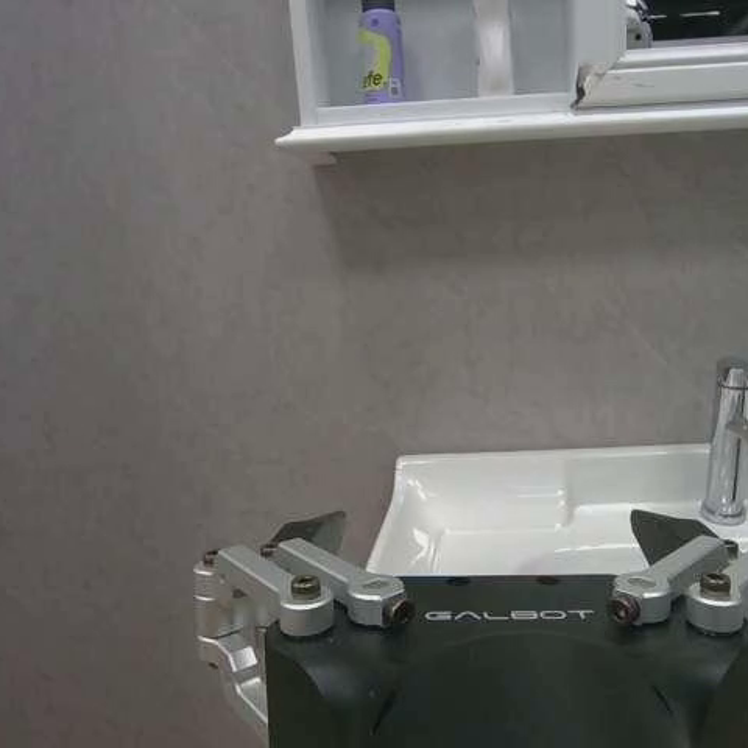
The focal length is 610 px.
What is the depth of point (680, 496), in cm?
75.0
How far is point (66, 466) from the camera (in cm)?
81.1
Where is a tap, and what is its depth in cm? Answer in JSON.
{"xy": [733, 427], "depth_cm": 66.3}
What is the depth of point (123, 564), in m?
0.841
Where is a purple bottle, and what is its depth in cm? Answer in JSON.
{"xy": [381, 35], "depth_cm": 60.9}
